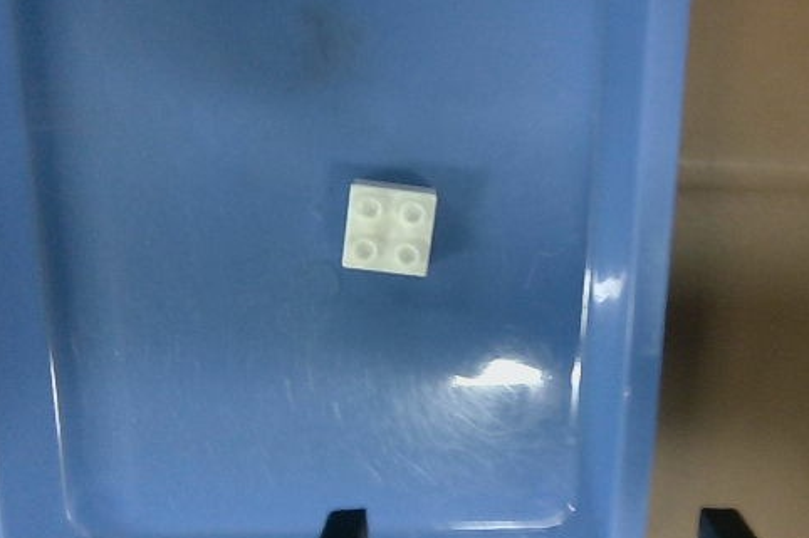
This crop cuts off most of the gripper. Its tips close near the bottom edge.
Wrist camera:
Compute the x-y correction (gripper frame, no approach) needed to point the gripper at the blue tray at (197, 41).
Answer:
0.12 m left; 0.12 m up
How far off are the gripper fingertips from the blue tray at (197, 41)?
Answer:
0.22 m
